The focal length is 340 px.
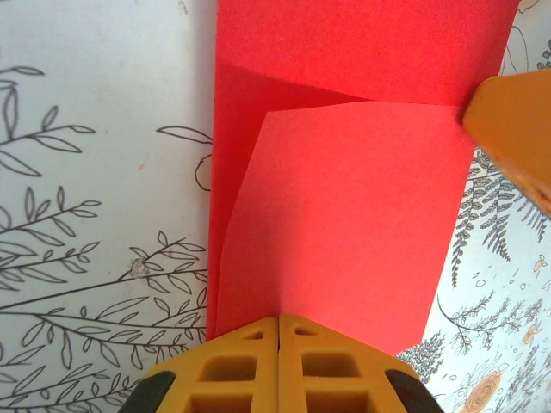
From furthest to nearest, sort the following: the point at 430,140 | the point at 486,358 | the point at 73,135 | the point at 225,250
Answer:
the point at 486,358 → the point at 430,140 → the point at 225,250 → the point at 73,135

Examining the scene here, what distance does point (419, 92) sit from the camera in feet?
0.30

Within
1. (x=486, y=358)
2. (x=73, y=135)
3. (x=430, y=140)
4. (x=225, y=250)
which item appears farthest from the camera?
(x=486, y=358)

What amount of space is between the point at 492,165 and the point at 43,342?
14.4cm

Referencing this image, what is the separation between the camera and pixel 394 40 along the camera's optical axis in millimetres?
81

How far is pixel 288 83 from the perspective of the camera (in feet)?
0.23

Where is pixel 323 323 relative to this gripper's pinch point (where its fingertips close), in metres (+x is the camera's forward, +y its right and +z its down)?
(0.009, 0.014, 0.001)

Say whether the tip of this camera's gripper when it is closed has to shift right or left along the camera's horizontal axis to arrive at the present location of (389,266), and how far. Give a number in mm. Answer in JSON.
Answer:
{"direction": "right", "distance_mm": 37}

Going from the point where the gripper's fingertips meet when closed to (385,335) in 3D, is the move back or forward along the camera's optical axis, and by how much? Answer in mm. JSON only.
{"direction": "forward", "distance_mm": 31}

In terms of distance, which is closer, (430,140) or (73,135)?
(73,135)

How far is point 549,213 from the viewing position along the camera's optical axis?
3.63 inches

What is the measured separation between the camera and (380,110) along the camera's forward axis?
8.6cm

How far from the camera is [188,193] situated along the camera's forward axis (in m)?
0.07

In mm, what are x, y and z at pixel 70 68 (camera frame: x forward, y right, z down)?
(52, -31, -21)

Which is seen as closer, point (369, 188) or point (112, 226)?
point (112, 226)

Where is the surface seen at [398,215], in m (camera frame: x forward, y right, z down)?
(0.104, 0.039, 0.003)

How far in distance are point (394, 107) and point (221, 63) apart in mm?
49

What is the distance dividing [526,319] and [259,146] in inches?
8.84

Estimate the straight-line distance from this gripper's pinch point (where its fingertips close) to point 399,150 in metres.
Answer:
0.06

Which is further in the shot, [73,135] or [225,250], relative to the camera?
[225,250]

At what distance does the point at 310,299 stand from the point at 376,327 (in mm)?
39

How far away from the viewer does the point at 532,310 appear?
0.21 meters

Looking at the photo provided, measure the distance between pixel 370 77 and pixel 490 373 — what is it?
21.4cm

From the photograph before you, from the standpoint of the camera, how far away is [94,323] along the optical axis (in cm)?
6.7

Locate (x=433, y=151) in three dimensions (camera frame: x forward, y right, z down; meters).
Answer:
(0.102, 0.049, -0.017)

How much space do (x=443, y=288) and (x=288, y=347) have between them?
9.4cm

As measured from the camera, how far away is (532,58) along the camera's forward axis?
4.51 inches
